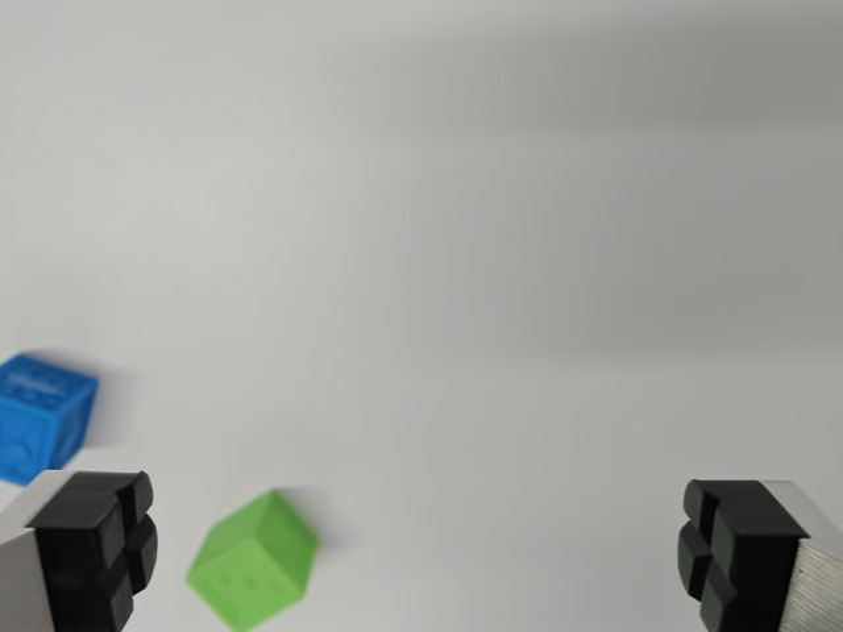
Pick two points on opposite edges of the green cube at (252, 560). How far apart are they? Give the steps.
True size: about 7.5 cm
Endpoints: (222, 521), (289, 606)
Apparent size = sqrt((289 - 222)^2 + (606 - 521)^2) = 108 px
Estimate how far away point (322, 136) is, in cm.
38.6
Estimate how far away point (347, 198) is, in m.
0.397
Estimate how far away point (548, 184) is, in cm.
39.4
